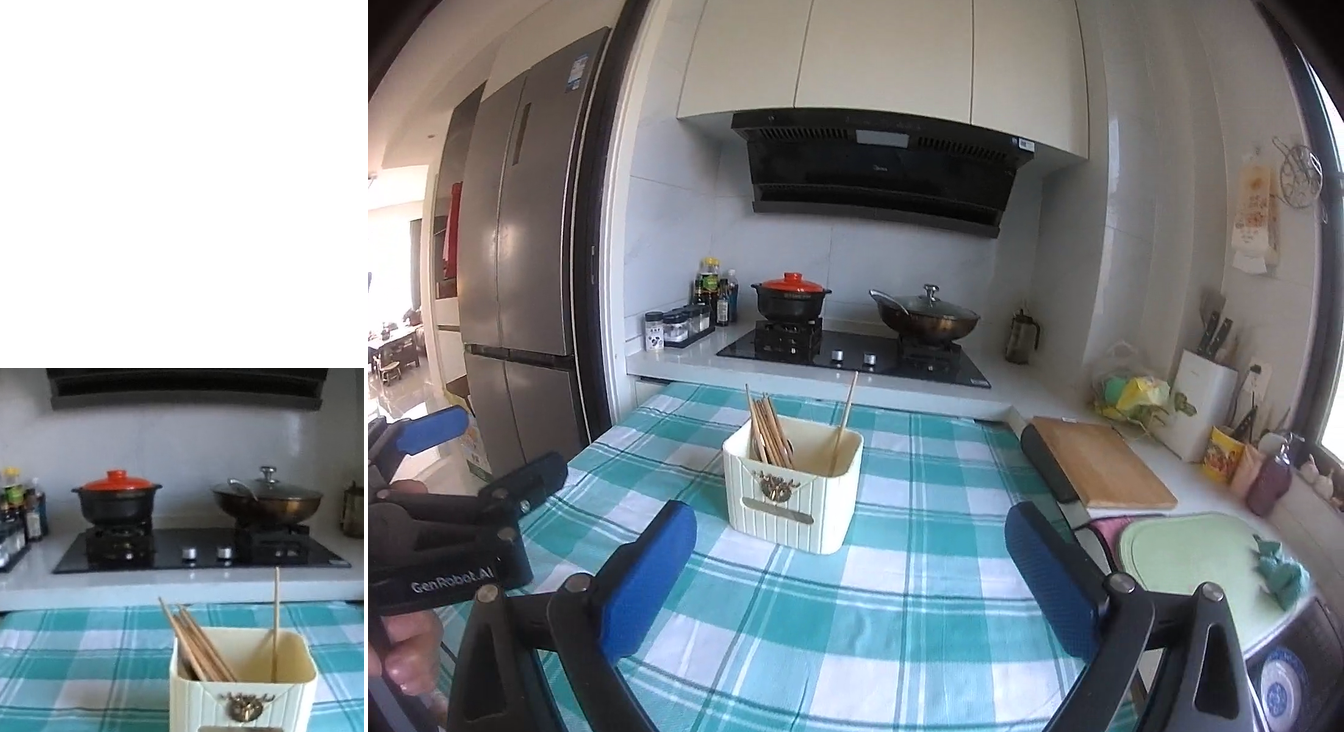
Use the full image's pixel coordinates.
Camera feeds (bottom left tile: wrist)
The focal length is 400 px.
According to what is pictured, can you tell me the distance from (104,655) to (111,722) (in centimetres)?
18.9

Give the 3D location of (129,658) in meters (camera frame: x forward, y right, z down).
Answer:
(0.672, -0.089, 0.185)

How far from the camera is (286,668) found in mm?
492

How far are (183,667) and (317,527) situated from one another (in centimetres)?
111.7

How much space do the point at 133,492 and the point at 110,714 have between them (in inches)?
25.89

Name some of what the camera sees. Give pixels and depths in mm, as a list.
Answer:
- cream ribbed plastic utensil box (242, 709): 395 mm
- single pale thin stick (275, 623): 507 mm

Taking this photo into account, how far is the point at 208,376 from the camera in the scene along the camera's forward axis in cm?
120.7

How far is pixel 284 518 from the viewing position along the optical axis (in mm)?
1063

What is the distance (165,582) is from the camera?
87.9cm

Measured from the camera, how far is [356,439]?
1381 millimetres

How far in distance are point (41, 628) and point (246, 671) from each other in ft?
1.494

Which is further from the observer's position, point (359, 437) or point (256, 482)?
point (359, 437)

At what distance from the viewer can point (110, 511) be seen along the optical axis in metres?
1.065

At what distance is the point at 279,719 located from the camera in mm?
400

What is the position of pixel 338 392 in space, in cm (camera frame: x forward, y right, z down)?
(135.1, 58.1, -60.3)

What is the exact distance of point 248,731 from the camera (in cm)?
40.9

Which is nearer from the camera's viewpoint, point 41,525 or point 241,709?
point 241,709

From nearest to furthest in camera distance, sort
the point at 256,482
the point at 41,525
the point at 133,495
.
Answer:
the point at 133,495, the point at 256,482, the point at 41,525
